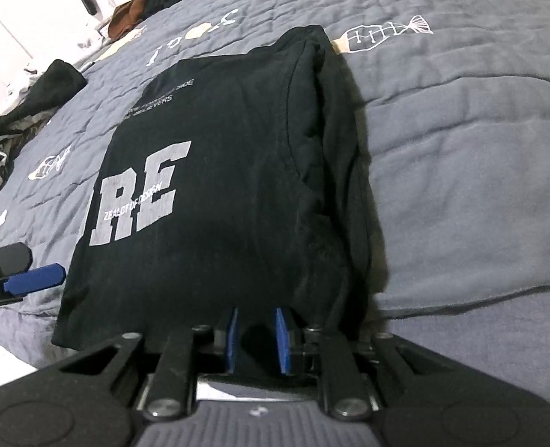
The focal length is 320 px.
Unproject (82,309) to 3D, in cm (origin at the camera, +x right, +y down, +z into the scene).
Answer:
(-15.7, 6.9, 21.9)

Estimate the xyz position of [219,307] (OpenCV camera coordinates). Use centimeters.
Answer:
(-3.0, 4.5, 16.4)

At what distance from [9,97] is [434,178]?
1.574 metres

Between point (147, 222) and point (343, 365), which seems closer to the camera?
point (343, 365)

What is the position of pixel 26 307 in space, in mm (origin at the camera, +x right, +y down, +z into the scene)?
(-298, 98, 288)

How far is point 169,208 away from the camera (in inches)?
8.46

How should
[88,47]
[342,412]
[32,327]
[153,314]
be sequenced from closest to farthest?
[342,412] < [153,314] < [32,327] < [88,47]

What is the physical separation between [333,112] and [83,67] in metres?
1.039

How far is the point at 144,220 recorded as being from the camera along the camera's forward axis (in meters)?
0.229

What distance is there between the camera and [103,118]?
1.509 feet

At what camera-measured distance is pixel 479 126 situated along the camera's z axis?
6.75 inches

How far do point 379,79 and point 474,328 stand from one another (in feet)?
0.661

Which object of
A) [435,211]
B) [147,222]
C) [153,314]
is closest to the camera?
[435,211]

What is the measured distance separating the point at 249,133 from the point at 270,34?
0.255 m

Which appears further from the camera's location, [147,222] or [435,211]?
[147,222]

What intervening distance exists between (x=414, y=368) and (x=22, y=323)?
0.419 meters

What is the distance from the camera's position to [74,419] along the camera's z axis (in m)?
0.043

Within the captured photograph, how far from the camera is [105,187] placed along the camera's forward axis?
27.8 cm

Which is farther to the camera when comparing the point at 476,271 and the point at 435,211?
the point at 435,211

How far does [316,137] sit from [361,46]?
0.167 m

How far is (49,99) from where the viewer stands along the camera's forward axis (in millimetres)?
660

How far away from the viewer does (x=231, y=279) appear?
166 millimetres

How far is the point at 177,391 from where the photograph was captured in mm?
58
